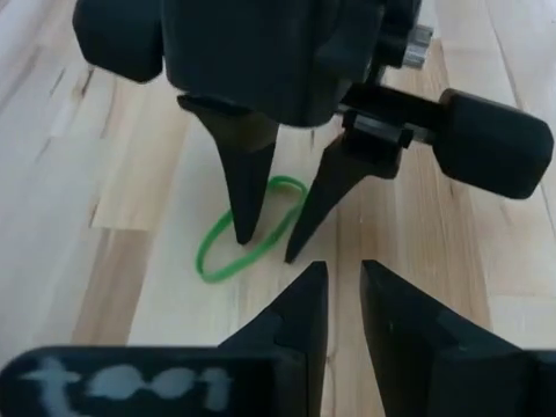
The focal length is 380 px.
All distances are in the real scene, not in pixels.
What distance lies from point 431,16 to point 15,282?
0.339 meters

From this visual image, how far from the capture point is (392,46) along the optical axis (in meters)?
0.117

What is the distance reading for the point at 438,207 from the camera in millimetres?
208

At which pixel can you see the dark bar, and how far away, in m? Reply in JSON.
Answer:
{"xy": [138, 382], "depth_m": 0.037}

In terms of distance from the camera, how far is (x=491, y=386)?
4.3cm

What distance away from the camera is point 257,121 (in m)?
0.169

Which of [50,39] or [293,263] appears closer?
[293,263]

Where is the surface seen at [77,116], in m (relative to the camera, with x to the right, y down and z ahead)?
(-0.133, -0.061, 0.262)

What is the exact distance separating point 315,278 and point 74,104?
246 millimetres

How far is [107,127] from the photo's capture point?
0.838 feet

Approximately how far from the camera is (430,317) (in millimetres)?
68

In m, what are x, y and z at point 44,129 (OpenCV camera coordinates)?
(-0.151, -0.052, 0.258)

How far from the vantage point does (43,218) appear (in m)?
0.223

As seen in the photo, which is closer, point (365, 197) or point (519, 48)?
point (365, 197)

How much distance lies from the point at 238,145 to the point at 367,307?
104mm

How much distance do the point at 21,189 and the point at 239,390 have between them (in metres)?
0.248

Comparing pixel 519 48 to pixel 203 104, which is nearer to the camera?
pixel 203 104

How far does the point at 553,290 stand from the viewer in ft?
0.586
